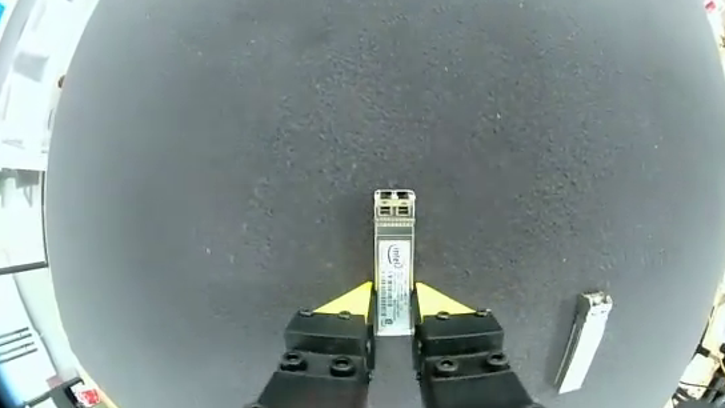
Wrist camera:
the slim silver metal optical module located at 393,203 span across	1.4 centimetres
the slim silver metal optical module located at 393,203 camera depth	10.0 centimetres
